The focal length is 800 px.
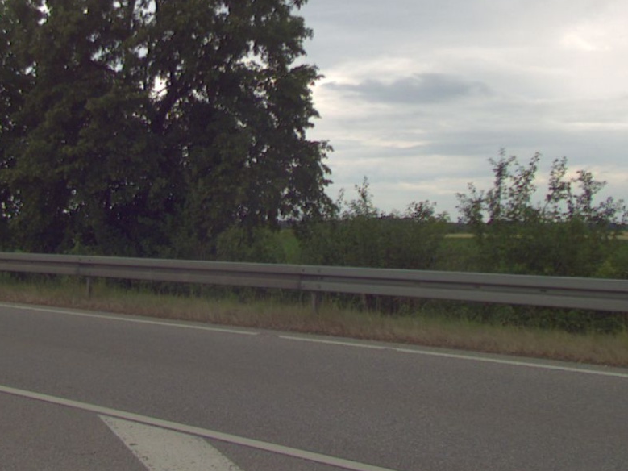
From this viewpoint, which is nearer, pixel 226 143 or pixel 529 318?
pixel 529 318

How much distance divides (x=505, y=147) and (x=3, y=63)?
1547cm

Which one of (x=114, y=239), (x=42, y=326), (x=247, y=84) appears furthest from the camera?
(x=247, y=84)

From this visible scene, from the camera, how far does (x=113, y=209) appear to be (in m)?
20.0

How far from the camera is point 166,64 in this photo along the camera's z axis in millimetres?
18078

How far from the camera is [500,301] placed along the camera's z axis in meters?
9.15

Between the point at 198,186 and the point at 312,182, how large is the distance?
10.9ft

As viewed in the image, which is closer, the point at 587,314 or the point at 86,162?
the point at 587,314

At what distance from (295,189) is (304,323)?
9058 mm

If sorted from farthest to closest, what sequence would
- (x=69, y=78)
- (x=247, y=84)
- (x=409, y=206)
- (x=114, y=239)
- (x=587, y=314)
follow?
(x=69, y=78)
(x=247, y=84)
(x=114, y=239)
(x=409, y=206)
(x=587, y=314)

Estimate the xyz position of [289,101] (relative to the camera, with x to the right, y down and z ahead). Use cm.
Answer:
(-57, -292, 1821)

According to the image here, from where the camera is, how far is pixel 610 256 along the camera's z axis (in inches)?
478

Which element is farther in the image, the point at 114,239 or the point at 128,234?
the point at 128,234

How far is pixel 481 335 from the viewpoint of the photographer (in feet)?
29.6

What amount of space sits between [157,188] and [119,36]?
4.71 m

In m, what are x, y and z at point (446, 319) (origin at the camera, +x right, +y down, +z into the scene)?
(1.52, 0.97, 10.24)

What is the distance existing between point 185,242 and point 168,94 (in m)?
4.98

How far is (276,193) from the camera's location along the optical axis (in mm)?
17122

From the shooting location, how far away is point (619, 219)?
497 inches

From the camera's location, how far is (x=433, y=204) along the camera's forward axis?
14.8m

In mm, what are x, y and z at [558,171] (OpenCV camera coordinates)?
(3112, -831, 11460)

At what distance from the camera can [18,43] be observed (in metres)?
18.9

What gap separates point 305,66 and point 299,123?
298 cm
